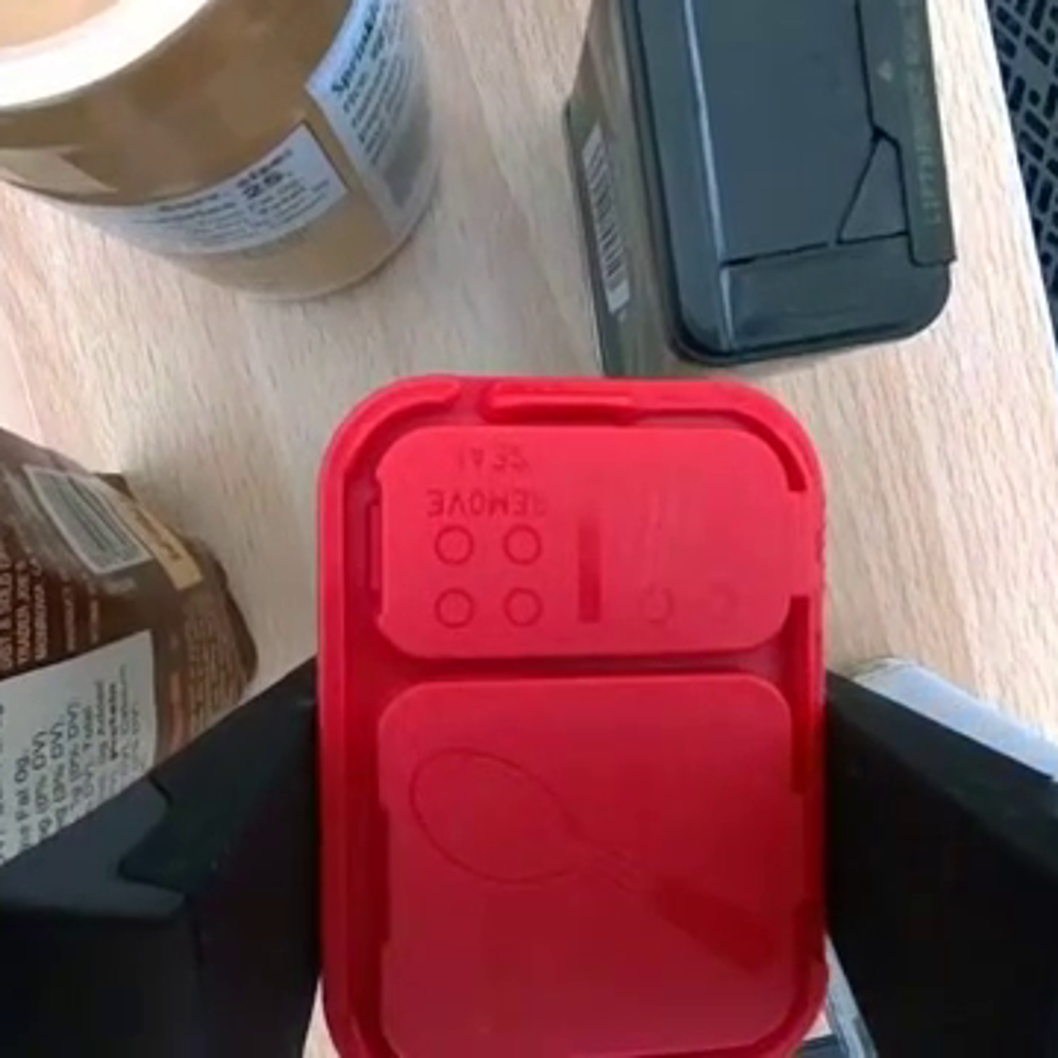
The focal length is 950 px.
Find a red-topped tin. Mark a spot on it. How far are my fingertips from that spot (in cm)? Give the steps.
Where the fingertips would meet: at (571, 701), depth ≈ 10.9 cm
Red-topped tin: at (568, 706), depth ≈ 8.4 cm
Forward = object depth − fingertip depth = 8.4 − 10.9 = -2.5 cm
Right of the fingertips ≈ -0.3 cm
Down from the fingertips ≈ -0.4 cm
Straight-line distance = √(forward² + right² + down²) = √((-2.5)² + (-0.3)² + (-0.4)²) = 2.5 cm
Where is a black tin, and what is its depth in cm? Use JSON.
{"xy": [768, 163], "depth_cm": 10.0}
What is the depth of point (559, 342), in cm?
18.3
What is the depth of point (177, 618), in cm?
15.9
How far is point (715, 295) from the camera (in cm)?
10.2
